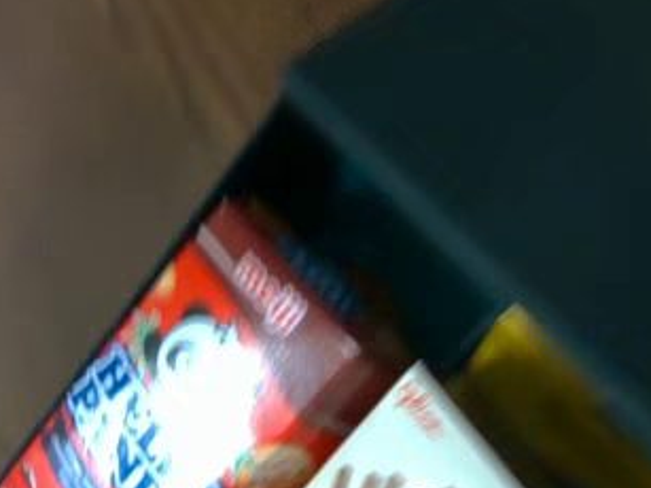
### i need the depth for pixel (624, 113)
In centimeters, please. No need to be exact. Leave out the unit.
17

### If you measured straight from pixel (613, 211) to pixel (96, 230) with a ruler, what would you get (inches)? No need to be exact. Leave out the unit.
10

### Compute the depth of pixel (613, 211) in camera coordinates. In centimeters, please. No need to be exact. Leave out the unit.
15

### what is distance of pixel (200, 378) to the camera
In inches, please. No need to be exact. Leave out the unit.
7

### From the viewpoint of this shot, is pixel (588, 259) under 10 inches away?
yes

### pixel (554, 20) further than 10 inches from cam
no

